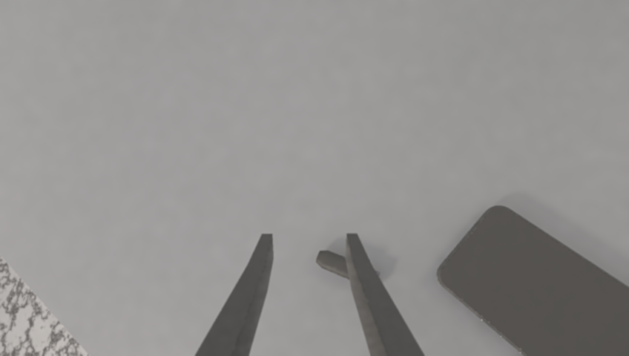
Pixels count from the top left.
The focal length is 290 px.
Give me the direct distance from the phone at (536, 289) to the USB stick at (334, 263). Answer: 12.7cm
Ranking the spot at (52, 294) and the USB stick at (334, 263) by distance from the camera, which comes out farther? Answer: The spot at (52, 294)
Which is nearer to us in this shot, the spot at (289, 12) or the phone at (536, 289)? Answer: The phone at (536, 289)
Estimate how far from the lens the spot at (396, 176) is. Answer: 22.6cm
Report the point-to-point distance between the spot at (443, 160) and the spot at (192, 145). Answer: 23.8cm
